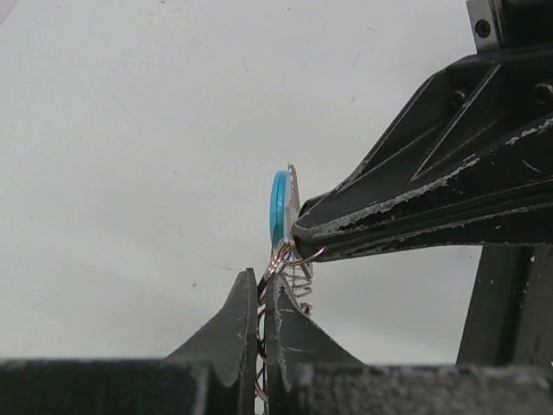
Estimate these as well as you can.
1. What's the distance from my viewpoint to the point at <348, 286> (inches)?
About 16.2in.
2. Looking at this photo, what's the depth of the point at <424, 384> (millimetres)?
About 33mm.
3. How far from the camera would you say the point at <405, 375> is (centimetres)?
About 3.4cm.
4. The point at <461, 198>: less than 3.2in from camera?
No.
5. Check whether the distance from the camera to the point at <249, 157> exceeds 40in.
No.
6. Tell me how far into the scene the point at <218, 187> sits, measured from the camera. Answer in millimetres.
About 479mm.
